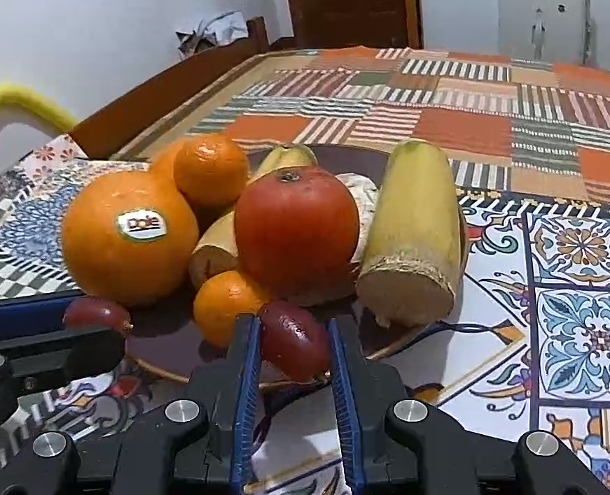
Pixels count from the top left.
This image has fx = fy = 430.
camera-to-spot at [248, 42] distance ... 128 centimetres
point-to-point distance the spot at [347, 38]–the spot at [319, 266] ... 280 centimetres
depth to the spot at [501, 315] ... 19 centimetres
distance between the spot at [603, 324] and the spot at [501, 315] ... 5 centimetres
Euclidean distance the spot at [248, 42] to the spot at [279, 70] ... 22 centimetres
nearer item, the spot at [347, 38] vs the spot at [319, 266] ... the spot at [319, 266]
